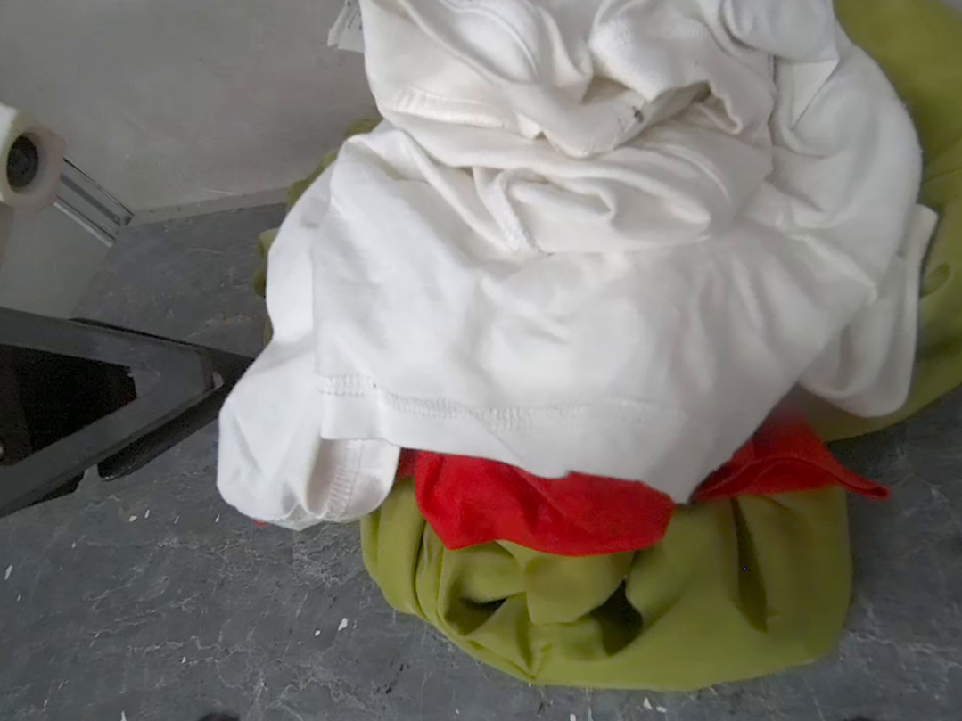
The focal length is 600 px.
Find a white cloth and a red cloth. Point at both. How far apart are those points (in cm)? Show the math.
White cloth: at (620, 227), depth ≈ 17.4 cm
Red cloth: at (479, 498), depth ≈ 21.1 cm
Offset across the image ≈ 9.2 cm
Depth offset = 21.1 - 17.4 = 3.7 cm
Distance = sqrt(offset across the image^2 + depth offset^2) = sqrt(9.2^2 + 3.7^2) = 9.9 cm
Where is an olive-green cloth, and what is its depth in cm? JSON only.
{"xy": [722, 606], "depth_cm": 19.6}
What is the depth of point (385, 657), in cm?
29.2
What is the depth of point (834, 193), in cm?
21.5
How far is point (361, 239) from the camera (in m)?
0.196
